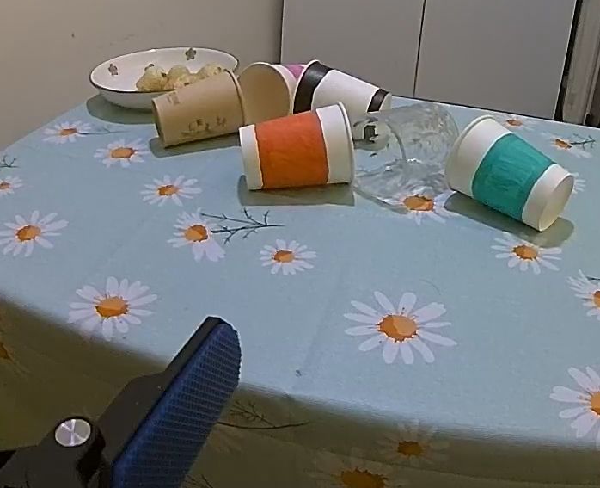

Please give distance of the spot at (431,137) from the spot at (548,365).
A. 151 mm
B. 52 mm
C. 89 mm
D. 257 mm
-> D
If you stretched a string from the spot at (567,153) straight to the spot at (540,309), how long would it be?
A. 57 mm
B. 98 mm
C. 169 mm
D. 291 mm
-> D
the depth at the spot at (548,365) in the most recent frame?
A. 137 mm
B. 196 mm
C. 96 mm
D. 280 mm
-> D
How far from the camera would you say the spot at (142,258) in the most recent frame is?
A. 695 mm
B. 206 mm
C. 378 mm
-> C
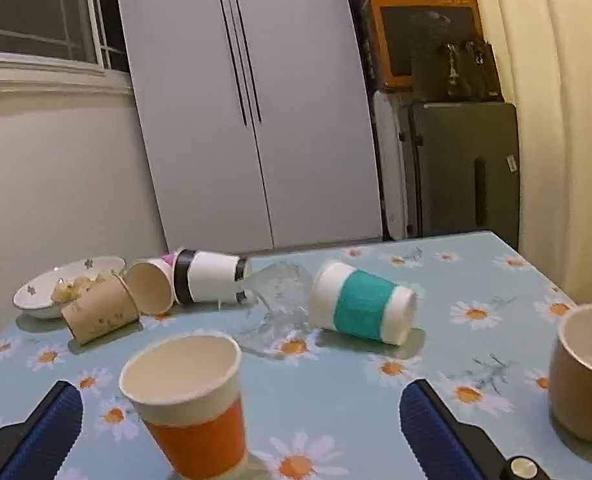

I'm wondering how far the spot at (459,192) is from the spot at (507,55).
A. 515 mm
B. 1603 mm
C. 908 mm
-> A
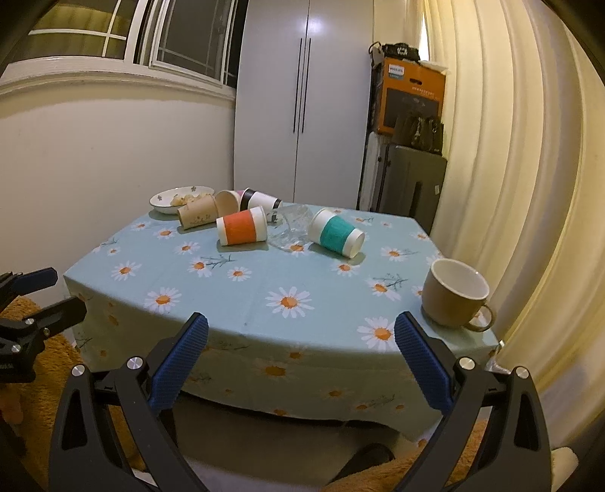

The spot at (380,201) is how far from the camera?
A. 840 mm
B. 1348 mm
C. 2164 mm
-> B
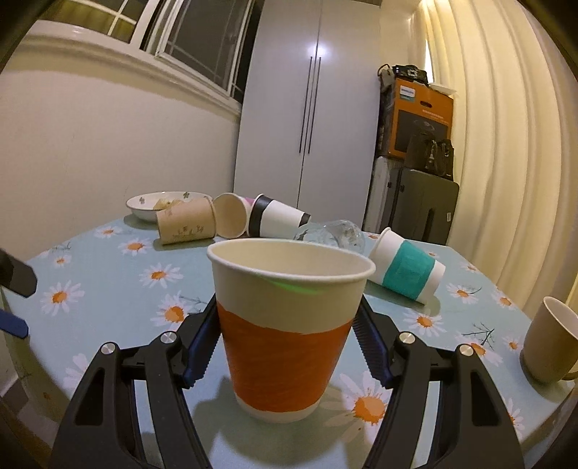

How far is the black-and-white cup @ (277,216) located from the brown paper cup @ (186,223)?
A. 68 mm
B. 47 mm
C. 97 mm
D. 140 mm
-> D
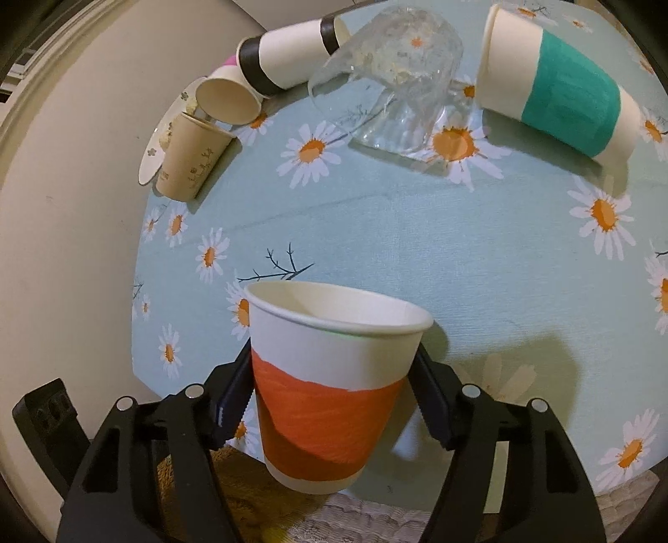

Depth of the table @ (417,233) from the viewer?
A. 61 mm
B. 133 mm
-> B
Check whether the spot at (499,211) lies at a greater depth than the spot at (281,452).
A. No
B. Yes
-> B
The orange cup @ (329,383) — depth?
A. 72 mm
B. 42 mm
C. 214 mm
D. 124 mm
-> A
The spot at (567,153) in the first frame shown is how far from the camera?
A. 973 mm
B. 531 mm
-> B
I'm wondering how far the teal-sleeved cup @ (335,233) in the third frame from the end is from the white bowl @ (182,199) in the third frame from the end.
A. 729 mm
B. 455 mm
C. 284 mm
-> B
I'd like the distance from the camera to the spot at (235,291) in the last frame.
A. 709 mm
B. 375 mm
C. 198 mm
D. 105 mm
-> C
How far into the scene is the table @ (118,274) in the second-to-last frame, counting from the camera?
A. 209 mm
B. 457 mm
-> A
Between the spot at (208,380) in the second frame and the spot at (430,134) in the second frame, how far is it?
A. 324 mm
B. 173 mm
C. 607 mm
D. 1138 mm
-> D
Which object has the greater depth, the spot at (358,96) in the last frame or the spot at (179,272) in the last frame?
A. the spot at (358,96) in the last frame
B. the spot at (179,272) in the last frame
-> B
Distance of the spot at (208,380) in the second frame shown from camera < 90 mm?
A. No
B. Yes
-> A
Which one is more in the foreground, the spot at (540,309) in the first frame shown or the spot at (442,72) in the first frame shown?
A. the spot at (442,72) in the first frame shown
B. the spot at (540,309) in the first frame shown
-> B
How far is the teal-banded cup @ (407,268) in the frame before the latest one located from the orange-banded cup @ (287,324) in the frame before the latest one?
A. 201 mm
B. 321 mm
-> A
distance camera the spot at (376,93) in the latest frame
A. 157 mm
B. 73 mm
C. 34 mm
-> A
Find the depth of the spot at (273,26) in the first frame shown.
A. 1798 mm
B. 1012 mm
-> A
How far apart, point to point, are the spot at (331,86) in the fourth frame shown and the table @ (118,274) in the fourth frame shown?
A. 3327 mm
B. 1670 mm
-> B
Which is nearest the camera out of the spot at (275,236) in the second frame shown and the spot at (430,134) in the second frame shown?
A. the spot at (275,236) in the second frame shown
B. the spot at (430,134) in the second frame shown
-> B
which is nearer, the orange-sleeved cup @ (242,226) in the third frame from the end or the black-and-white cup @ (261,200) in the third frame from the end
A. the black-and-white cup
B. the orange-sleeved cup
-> B
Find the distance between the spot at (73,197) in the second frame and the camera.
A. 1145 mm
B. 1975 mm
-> A
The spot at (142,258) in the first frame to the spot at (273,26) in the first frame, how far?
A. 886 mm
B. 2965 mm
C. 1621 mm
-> C
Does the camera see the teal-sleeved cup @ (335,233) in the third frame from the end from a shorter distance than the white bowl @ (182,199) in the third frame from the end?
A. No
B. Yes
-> B
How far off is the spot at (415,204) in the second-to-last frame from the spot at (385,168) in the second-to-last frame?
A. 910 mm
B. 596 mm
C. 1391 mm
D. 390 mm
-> D
